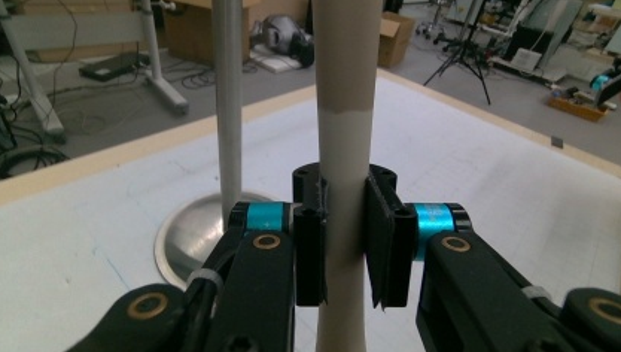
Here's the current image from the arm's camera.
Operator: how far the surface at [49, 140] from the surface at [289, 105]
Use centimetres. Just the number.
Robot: 140.9
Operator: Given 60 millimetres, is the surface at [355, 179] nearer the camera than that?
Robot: no
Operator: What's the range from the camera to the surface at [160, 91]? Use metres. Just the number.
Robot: 1.870
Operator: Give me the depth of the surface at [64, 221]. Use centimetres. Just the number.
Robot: 32.1
